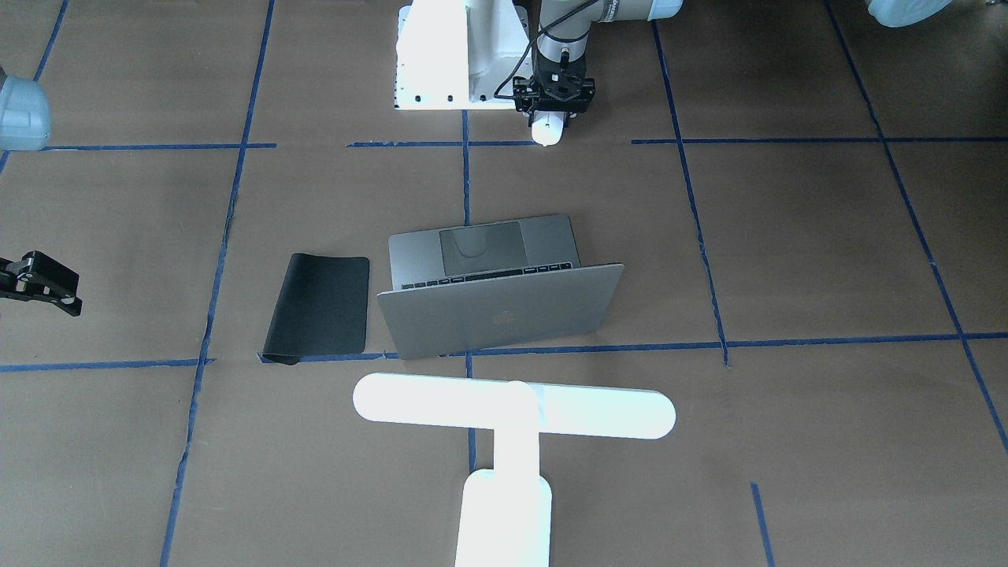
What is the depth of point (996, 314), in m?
0.905
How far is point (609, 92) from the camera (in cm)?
106.6
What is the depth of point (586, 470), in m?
0.775
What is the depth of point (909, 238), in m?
0.961
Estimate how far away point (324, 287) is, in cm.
86.8
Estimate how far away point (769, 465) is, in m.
0.784
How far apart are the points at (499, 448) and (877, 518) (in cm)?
64.3
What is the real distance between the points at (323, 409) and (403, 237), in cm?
30.0
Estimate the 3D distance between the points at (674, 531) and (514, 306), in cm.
38.2
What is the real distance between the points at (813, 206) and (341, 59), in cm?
93.0
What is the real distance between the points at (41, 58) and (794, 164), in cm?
142.8
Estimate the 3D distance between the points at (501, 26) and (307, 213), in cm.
48.9
